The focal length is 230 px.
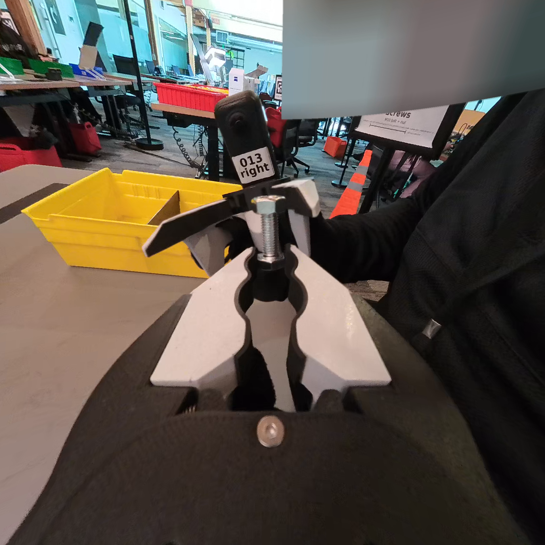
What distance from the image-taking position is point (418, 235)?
27.1cm

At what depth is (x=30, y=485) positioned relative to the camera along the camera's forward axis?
0.190m

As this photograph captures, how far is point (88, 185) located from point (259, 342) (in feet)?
1.386

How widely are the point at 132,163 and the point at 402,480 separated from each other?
3517mm

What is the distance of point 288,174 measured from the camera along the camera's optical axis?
3.351m

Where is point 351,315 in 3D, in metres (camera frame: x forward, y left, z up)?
(0.084, -0.029, -0.016)

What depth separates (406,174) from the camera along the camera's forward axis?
224.8 cm

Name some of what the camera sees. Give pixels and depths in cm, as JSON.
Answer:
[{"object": "silver threaded steel bolt", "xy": [269, 233], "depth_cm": 12.4}]

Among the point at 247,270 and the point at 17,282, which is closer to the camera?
the point at 247,270

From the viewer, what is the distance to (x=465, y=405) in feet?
0.556

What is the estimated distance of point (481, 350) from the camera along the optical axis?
168 mm

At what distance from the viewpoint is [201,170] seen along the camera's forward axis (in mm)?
2603

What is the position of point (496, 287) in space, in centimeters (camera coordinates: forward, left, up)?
(16.8, -16.4, -1.1)

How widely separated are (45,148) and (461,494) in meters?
3.119

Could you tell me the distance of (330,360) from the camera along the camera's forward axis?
68 mm

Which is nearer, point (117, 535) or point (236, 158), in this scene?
point (117, 535)

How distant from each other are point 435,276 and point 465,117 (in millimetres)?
3211

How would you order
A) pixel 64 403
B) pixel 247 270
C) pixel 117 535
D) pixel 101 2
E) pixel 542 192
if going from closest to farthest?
pixel 117 535 → pixel 247 270 → pixel 542 192 → pixel 64 403 → pixel 101 2
